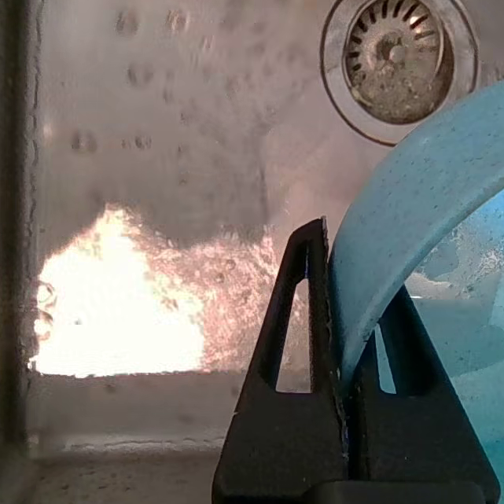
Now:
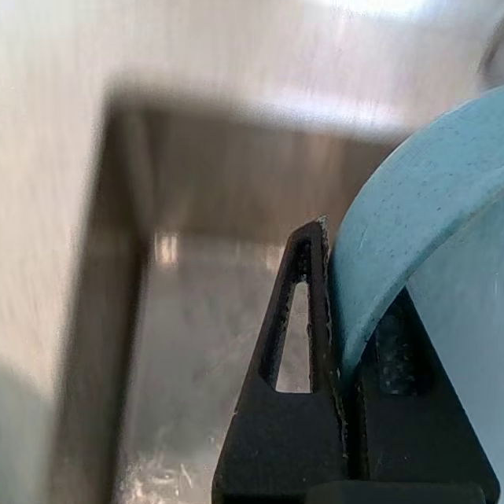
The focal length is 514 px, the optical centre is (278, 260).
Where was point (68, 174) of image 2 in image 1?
out of view
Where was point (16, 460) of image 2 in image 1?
out of view
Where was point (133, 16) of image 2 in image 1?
out of view
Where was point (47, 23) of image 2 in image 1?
out of view
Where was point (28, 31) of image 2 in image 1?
out of view
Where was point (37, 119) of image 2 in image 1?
out of view
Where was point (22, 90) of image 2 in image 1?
out of view
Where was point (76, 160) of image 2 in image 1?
out of view
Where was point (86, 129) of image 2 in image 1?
out of view
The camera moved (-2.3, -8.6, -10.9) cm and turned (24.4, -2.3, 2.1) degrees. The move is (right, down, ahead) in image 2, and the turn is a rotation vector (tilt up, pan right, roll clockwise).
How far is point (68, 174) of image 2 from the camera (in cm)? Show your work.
Same point in image 1: out of view, so can't triangulate
Depth: about 24.5 cm
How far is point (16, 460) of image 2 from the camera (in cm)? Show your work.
Same point in image 1: out of view, so can't triangulate
Depth: about 20.2 cm
